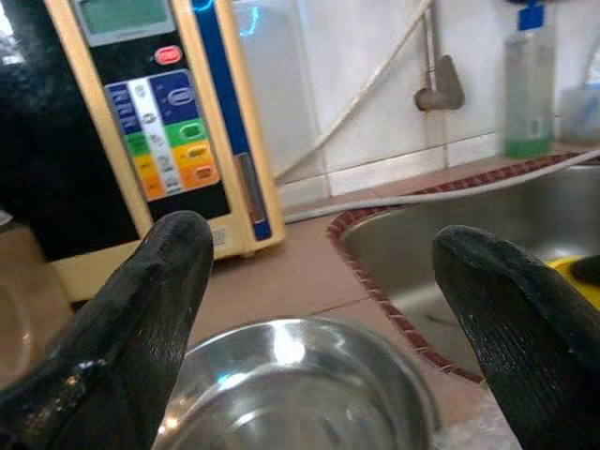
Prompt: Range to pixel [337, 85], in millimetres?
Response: 519

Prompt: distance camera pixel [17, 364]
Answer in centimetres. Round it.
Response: 27

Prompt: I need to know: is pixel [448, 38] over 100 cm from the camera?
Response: no

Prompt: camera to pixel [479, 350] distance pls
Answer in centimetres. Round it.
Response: 8

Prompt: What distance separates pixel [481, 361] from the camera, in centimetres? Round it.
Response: 8

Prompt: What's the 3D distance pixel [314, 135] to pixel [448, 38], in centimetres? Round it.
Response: 24

